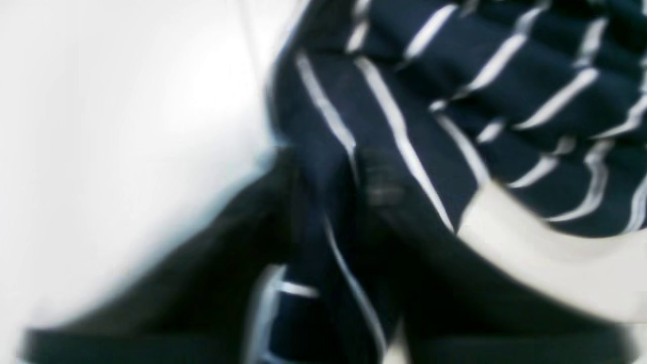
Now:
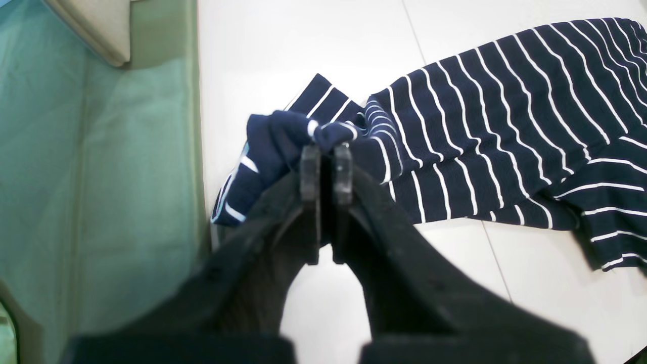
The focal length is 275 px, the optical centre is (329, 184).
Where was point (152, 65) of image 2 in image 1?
out of view
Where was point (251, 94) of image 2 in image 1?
out of view
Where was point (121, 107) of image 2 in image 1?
out of view
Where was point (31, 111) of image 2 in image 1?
out of view
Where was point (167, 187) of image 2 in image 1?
out of view
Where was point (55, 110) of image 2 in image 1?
out of view
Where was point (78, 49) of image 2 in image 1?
out of view
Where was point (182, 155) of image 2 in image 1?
out of view
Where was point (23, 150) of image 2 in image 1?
out of view
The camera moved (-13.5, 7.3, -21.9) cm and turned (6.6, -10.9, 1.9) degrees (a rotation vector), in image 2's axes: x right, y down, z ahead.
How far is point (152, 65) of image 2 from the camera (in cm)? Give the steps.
Match in image 1: out of view, so can't triangulate
Estimated depth ≈ 34.2 cm
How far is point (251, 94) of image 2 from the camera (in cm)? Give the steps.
Match in image 1: out of view, so can't triangulate
Estimated depth ≈ 34.3 cm
